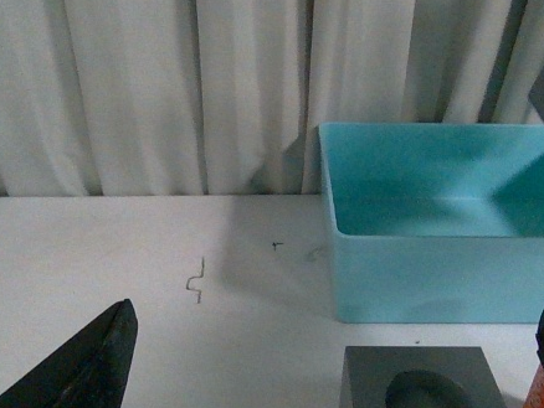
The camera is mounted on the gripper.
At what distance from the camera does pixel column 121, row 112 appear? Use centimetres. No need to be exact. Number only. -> 57
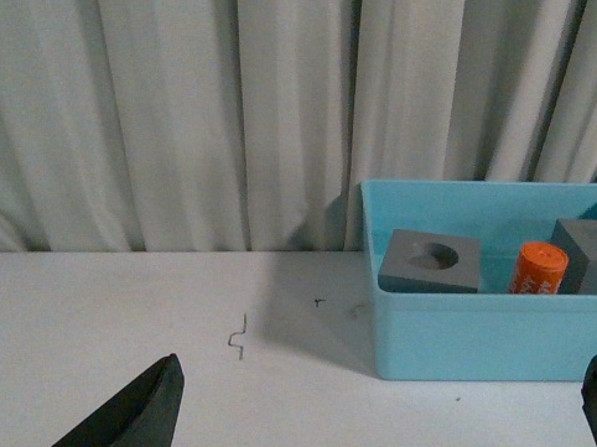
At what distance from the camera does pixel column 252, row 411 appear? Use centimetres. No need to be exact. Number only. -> 41
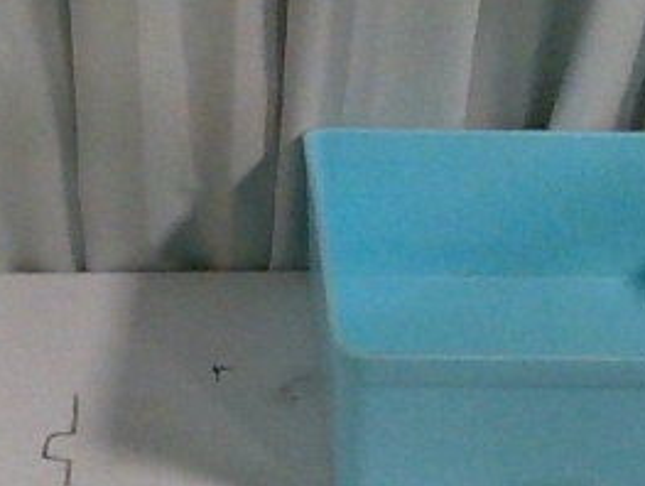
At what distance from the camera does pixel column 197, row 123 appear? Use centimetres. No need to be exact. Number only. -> 58
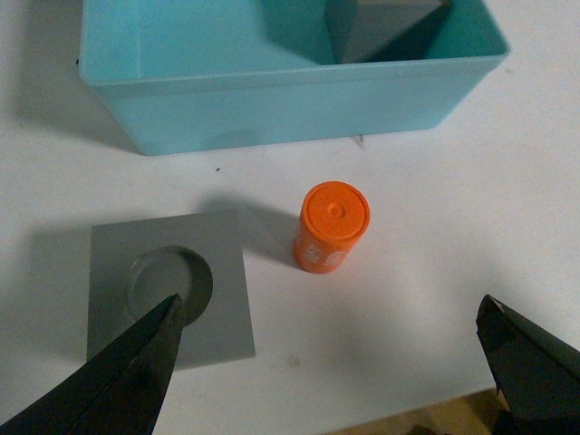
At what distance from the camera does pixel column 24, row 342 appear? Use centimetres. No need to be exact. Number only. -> 26
